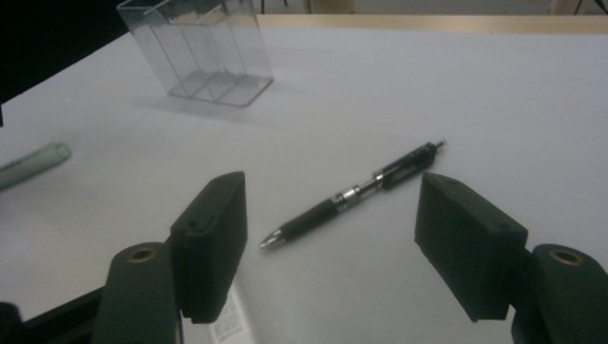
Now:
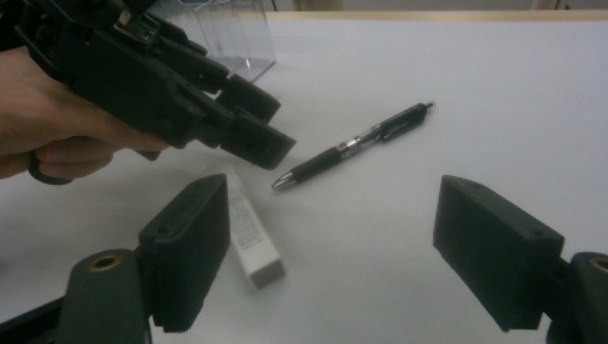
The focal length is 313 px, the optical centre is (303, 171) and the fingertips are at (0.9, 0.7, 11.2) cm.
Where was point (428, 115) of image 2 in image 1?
[437, 156]
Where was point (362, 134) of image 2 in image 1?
[361, 181]
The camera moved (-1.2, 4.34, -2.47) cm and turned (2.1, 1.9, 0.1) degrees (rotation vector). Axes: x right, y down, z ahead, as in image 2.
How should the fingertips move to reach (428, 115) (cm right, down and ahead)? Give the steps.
Match in image 1: (437, 156)
Lens distortion: small
Corrected for the turn = (437, 156) rotated by (-2.1, -1.9, -0.1) degrees = (425, 167)
Shift in y = 167 - 115 = 52 px
Pixels from centre = 167 - 171 = -4 px
Depth = (focal length * move down - pixels from centre * move ahead) / shift = (313 * 4.34 - (-4) * (-2.47)) / 52 = (1358.42 - 9.88) / 52 = 1348.54 / 52 = 25.9 cm
Right of the camera = (x - centre x) * depth / focal length = (428 - 303) * 25.9 / 313 = 10.3 cm
Down from the camera = (y - centre y) * depth / focal length = (115 - 171) * 25.9 / 313 = -4.6 cm
Offset = (right, down, depth) - fingertips = (10.3, -4.6, 25.9) - (0.9, 0.7, 11.2) = (9.4, -5.3, 14.7) cm
Is that point where the fingertips would close? no
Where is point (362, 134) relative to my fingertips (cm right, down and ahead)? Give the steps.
Match in image 1: (361, 181)
Lens distortion: small
Corrected for the turn = (361, 181) rotated by (-2.1, -1.9, -0.1) degrees = (350, 192)
Shift in y = 192 - 134 = 58 px
Pixels from centre = 192 - 171 = 21 px
Depth = (focal length * move down - pixels from centre * move ahead) / shift = (313 * 4.34 - 21 * (-2.47)) / 58 = (1358.42 - (-51.87)) / 58 = 1410.29 / 58 = 24.3 cm
Right of the camera = (x - centre x) * depth / focal length = (362 - 303) * 24.3 / 313 = 4.6 cm
Down from the camera = (y - centre y) * depth / focal length = (134 - 171) * 24.3 / 313 = -2.9 cm
Offset = (right, down, depth) - fingertips = (4.6, -2.9, 24.3) - (0.9, 0.7, 11.2) = (3.7, -3.6, 13.1) cm
Is that point where the fingertips would close? no
